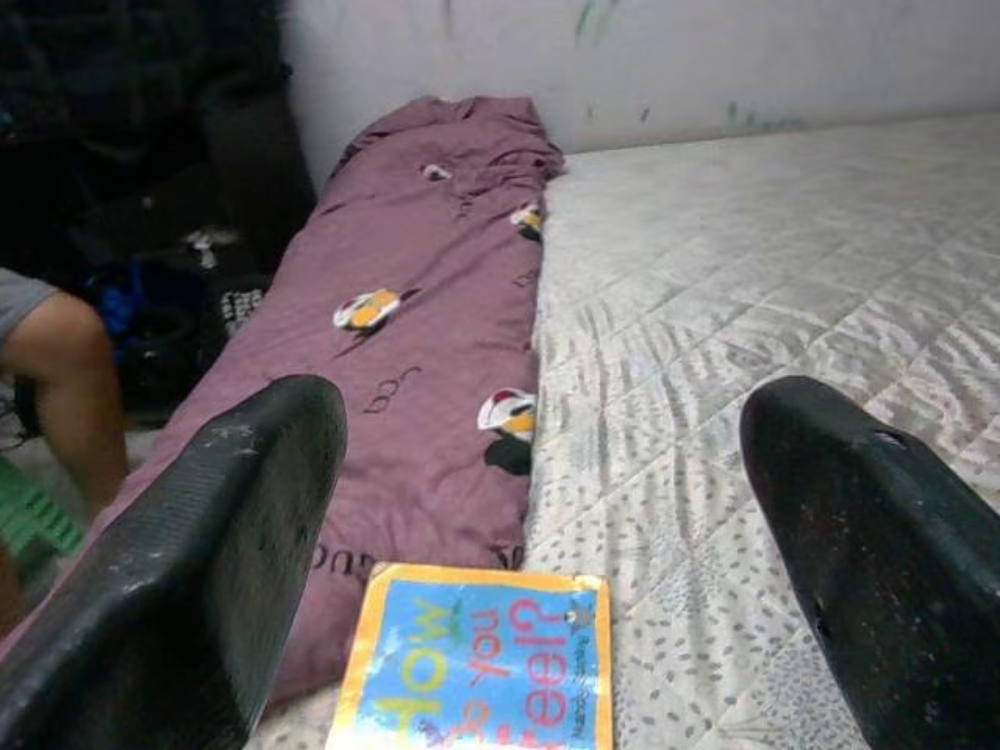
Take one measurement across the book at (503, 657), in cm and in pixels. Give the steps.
True span ≈ 17.9 cm
Edges: (350, 657), (610, 657)
Span in the image = 610 − 350 = 260 px
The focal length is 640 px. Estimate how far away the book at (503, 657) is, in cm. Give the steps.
Depth = focal length × true span / span in the image = 640 × 17.9 / 260 = 44.1 cm
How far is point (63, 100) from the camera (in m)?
1.040
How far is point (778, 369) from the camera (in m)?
0.680
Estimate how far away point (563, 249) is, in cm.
100.4
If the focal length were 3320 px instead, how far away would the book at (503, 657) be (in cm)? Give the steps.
Depth = focal length × true span / span in the image = 3320 × 17.9 / 260 = 228.6 cm
